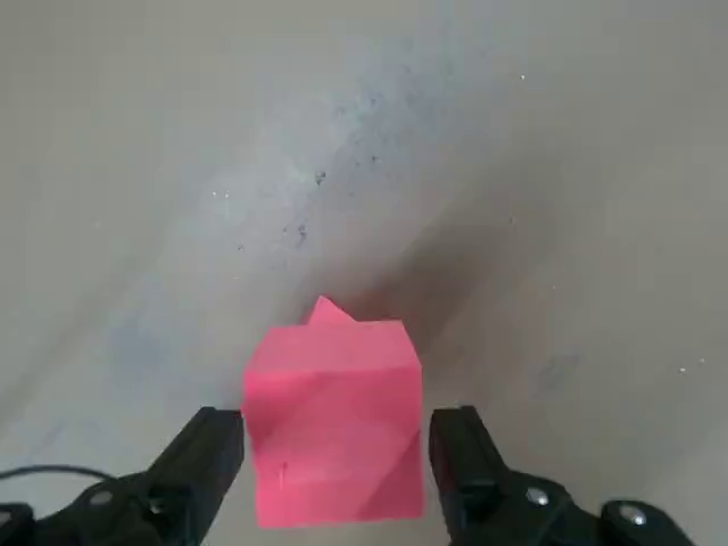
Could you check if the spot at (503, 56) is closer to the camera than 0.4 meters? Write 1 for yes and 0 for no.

1

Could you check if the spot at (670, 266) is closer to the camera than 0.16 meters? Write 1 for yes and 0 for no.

0

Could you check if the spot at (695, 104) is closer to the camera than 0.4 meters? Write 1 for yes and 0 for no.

1

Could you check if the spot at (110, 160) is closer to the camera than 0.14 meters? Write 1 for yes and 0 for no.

0

